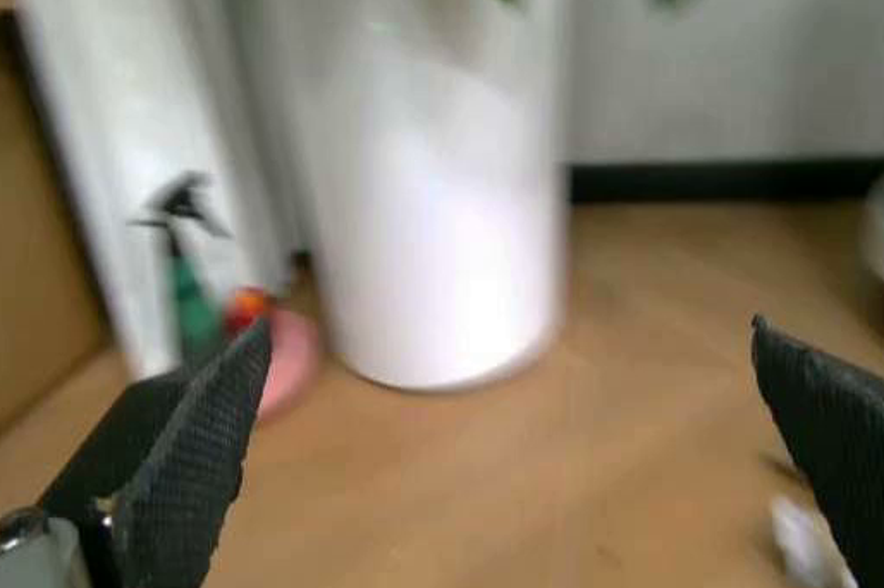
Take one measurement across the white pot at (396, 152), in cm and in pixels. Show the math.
Actual size ≈ 33.8 cm
Opposite edges: (297, 154), (560, 149)
Apparent size = √((560 - 297)² + (154 - 149)²) = 263 px
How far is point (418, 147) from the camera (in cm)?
61.3
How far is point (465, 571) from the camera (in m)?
0.526
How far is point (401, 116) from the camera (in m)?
0.602
